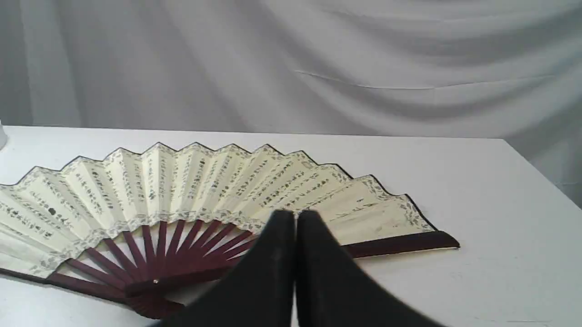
The image puts point x=505, y=121 at a depth of 1.56 metres.
Measured in 3D, the distance from point x=454, y=52 to point x=482, y=295 is 1.21 metres.
From the lens, point x=431, y=282 is about 0.40 metres away.
Point x=314, y=129 lies at roughly 1.54 metres from the camera.
The camera's distance to point x=285, y=118 is greater than its distance to point x=482, y=295 by 1.13 metres.
Point x=431, y=282 and point x=505, y=121 sit about 1.35 metres from each other.
From the lens, point x=156, y=20 is about 1.35 metres away.
